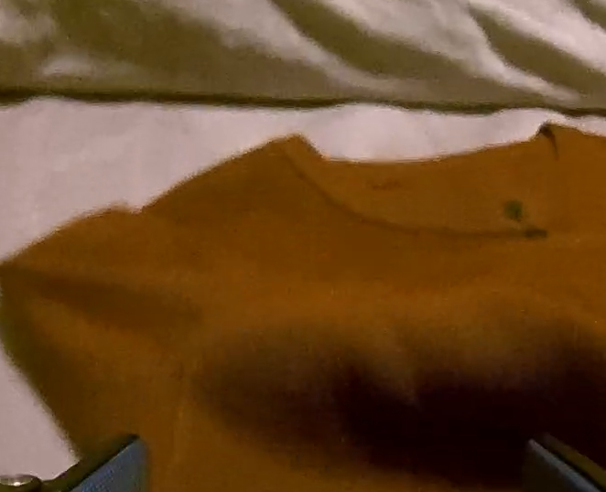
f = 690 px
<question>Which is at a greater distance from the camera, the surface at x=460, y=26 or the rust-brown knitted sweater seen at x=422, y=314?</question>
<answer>surface at x=460, y=26</answer>
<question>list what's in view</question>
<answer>A rust-brown garment, a white cloth surface under it, some rumpled pale fabric behind, and two gripper fingertips at the bottom edge.</answer>
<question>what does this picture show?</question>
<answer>A gripper camera looks at a rust-brown top with a round neckline, spread on a white cloth in dim light.</answer>
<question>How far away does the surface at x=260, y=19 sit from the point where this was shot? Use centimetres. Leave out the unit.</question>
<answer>40.5</answer>
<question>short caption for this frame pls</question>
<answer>Brown top laid out on white fabric</answer>
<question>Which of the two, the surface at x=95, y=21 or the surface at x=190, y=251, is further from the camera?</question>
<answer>surface at x=95, y=21</answer>
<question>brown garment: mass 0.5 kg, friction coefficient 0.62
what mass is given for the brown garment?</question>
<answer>0.5 kg</answer>
